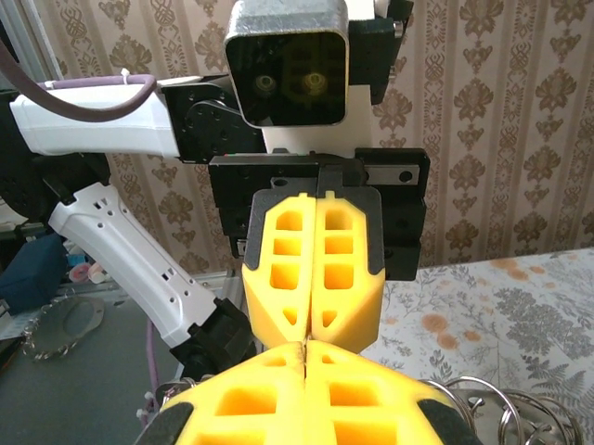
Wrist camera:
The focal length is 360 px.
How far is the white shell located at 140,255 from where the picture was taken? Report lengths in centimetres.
Its depth is about 38.6 cm.

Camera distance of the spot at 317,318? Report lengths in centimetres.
11.6 cm from the camera.

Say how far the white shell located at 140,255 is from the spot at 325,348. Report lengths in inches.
Straight line: 13.7 in.

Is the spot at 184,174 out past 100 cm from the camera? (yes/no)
No

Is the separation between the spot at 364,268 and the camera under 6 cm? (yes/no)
No

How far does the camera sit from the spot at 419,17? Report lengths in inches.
Depth: 22.3 in.

